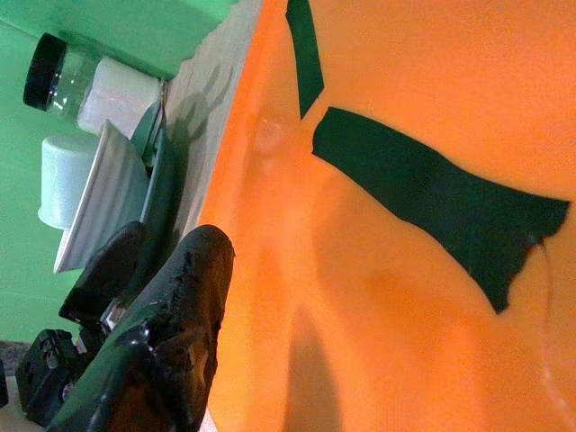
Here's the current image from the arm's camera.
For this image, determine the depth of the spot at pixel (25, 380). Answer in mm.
219 mm
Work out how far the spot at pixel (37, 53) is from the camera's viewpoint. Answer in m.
0.433 m
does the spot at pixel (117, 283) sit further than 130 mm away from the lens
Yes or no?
yes
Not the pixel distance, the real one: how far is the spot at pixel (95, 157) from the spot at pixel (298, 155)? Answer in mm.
221 mm
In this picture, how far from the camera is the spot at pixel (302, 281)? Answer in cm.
13.4 cm
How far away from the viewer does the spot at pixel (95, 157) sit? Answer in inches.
12.0 in
